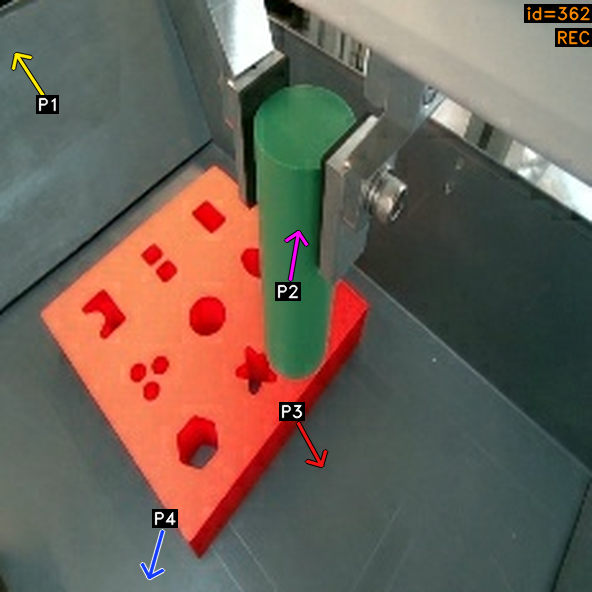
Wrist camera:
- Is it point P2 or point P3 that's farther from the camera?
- point P3
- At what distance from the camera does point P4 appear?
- approx. 321mm
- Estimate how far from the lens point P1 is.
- approx. 440mm
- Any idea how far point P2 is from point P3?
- approx. 278mm
